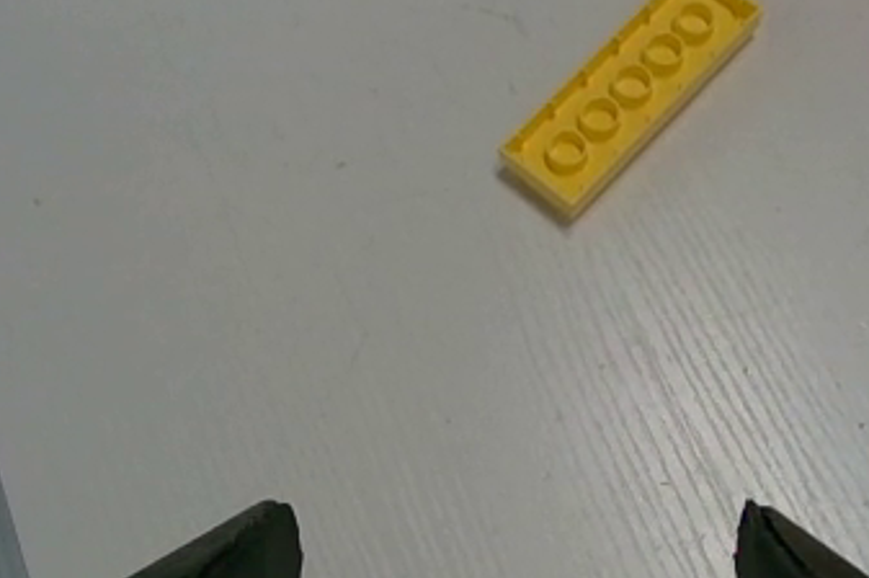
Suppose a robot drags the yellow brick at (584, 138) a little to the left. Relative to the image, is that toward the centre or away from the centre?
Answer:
toward the centre
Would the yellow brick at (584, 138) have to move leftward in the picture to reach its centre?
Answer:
yes
